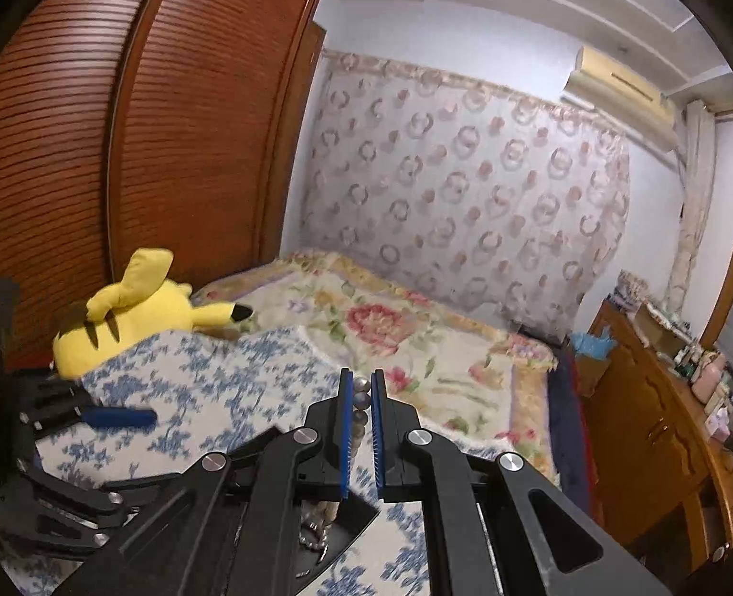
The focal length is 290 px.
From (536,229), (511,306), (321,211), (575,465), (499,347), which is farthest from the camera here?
(321,211)

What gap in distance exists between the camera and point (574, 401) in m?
0.88

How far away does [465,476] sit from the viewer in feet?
0.20

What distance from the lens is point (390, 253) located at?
6.883 ft

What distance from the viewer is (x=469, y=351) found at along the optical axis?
1083 mm

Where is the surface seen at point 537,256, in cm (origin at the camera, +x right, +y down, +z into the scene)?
(113.9, -28.2, 170.8)

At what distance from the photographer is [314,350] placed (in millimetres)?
859

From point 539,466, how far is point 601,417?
1.03 metres

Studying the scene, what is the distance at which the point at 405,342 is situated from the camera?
104.4cm

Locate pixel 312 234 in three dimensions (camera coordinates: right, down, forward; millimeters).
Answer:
(-425, -504, 2269)

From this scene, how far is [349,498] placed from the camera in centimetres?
20.8

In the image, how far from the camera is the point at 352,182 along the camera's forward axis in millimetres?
2008

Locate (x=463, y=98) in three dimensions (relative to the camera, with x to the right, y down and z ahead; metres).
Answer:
(0.642, -1.311, 1.534)

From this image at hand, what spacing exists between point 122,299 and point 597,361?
2061 mm

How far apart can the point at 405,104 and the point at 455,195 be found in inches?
28.68

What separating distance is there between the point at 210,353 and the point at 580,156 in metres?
2.14

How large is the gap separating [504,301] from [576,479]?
4.836ft

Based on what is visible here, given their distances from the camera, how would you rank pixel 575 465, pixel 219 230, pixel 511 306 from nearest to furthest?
1. pixel 575 465
2. pixel 219 230
3. pixel 511 306

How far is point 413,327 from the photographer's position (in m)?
1.14

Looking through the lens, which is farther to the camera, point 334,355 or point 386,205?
point 386,205

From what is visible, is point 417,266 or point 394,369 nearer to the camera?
point 394,369

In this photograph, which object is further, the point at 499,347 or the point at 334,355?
the point at 499,347

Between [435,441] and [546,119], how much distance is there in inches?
82.79
